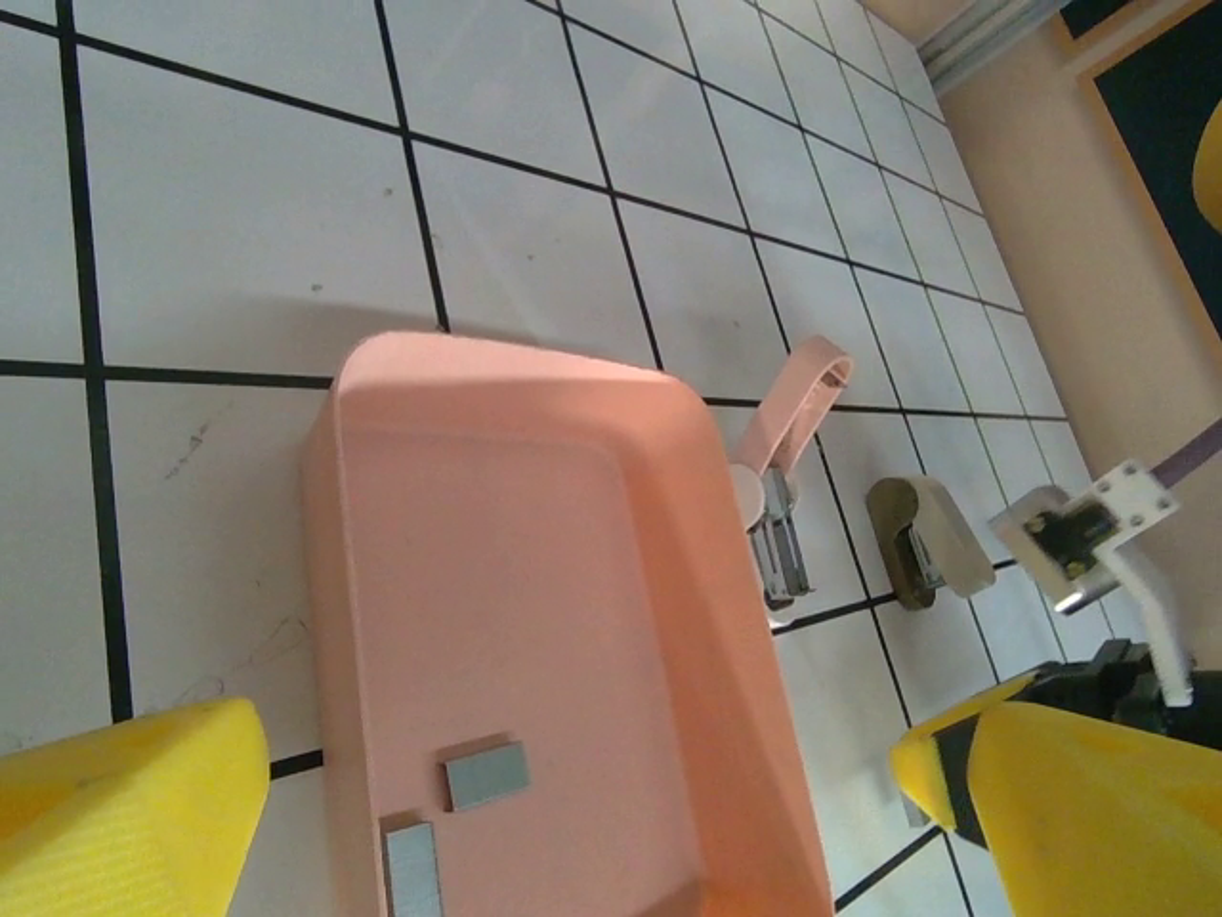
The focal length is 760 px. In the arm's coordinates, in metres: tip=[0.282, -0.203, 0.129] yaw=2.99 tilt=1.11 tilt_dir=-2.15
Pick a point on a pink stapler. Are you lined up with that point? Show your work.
Pink stapler: pixel (785, 446)
Going straight down, the gripper lands at: (357, 782)
Gap right in the picture ~ 0.155 m
Gap up in the picture ~ 0.133 m
Picture right, in the arm's axes = (cos(yaw), sin(yaw)) = (cos(2.99), sin(2.99)) = (-0.989, 0.151)
Picture up, in the arm's axes = (-sin(yaw), cos(yaw)) = (-0.151, -0.989)
Move = gap right * picture right + gap up * picture up = 0.155 * (-0.989, 0.151) + 0.133 * (-0.151, -0.989) = (-0.173, -0.108) m
Target = tip + move = (0.282, -0.203) + (-0.173, -0.108) = (0.109, -0.311) m
Distance to move = sqrt((-0.173)**2 + (-0.108)**2) = 0.204 m
Lined up (within 0.02 m)? 0.204 >= 0.02, so no
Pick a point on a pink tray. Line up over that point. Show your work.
Pink tray: pixel (554, 554)
Going straight down, the gripper lands at: (357, 782)
Gap right in the picture ~ 0.069 m
Gap up in the picture ~ 0.076 m
Picture right, in the arm's axes = (cos(yaw), sin(yaw)) = (cos(2.99), sin(2.99)) = (-0.989, 0.151)
Picture up, in the arm's axes = (-sin(yaw), cos(yaw)) = (-0.151, -0.989)
Move = gap right * picture right + gap up * picture up = 0.069 * (-0.989, 0.151) + 0.076 * (-0.151, -0.989) = (-0.080, -0.065) m
Target = tip + move = (0.282, -0.203) + (-0.080, -0.065) = (0.202, -0.268) m
Distance to move = sqrt((-0.080)**2 + (-0.065)**2) = 0.103 m
Already lined up (within 0.02 m)? 0.103 >= 0.02, so no
